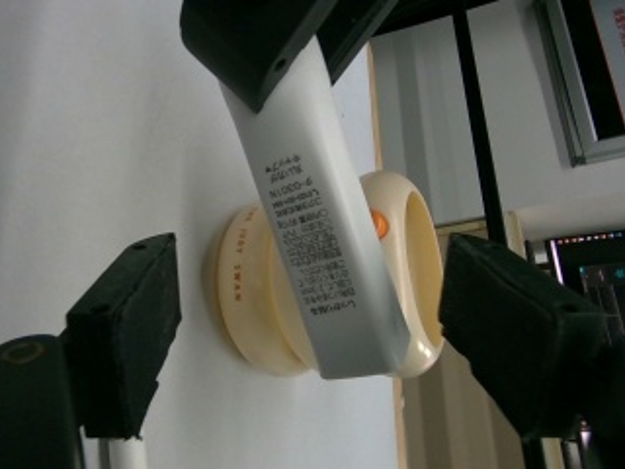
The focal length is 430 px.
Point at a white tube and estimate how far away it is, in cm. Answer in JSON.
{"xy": [291, 135], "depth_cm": 8.8}
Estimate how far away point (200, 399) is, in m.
0.200
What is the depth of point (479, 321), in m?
0.079
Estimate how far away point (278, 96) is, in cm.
8.8
